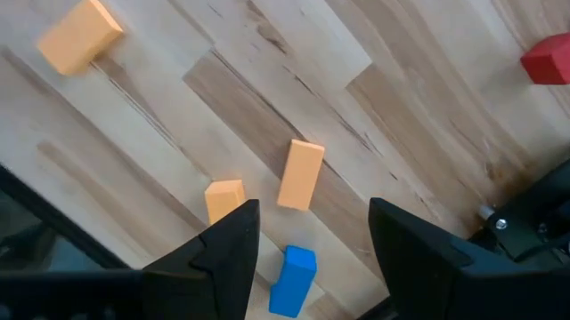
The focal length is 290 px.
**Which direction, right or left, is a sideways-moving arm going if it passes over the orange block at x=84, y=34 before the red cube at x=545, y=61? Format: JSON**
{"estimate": "right"}

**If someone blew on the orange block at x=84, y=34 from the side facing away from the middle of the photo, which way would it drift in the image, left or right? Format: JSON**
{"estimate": "right"}

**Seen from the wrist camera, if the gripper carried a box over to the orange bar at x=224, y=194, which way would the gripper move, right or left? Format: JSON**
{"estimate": "left"}

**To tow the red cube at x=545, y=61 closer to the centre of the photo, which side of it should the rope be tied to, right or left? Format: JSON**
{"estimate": "left"}

